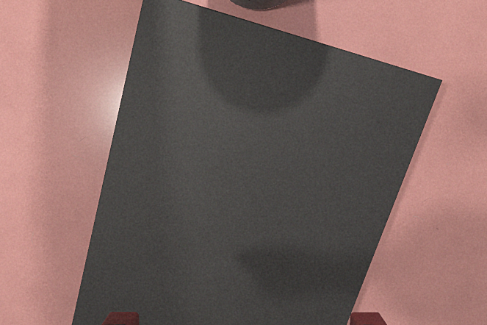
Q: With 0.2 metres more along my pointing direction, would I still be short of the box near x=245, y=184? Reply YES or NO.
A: NO
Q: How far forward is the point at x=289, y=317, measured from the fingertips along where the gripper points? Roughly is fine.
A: 0.09 metres
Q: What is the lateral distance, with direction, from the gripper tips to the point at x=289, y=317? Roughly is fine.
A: right 0.03 metres
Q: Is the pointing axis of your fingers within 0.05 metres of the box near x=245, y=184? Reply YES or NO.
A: YES
